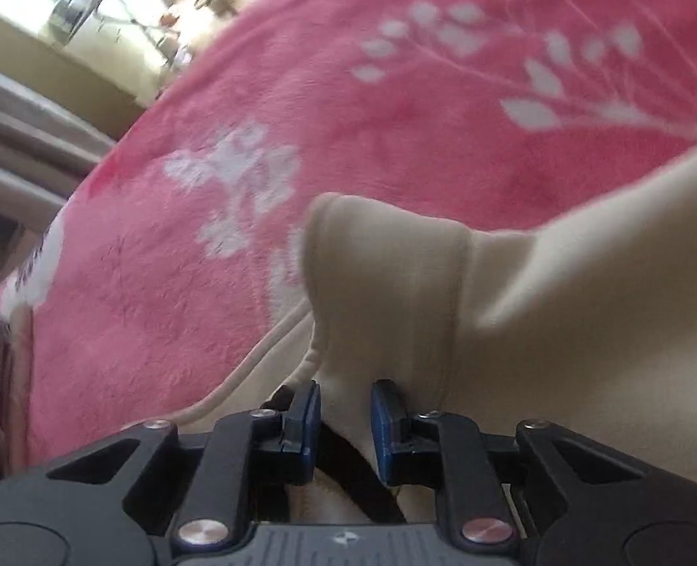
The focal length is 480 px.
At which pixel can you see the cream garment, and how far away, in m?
(642, 298), 0.105 m

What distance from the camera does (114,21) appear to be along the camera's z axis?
61.86 inches

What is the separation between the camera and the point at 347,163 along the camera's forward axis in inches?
7.94

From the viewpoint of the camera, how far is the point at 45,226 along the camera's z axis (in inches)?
45.05

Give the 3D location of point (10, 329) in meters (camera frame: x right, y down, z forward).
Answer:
(-0.313, 0.045, 0.372)

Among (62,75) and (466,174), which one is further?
(62,75)

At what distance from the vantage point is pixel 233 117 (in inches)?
10.58

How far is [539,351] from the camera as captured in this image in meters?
0.119

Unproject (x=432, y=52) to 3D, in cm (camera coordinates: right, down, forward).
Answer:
(3.6, -10.0, 19.2)

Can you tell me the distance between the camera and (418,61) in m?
0.195

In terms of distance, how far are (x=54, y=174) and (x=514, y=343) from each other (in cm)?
142.2

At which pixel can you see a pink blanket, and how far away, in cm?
(415, 103), 18.9 cm

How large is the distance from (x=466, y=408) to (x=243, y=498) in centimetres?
7.9

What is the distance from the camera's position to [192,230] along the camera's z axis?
25.6cm

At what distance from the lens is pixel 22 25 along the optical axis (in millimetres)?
1167

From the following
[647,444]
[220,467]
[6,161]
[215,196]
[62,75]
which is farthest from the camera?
[62,75]

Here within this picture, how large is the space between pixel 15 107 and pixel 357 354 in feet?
4.683

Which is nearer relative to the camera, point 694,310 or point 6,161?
point 694,310

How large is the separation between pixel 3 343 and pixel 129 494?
1.301 feet
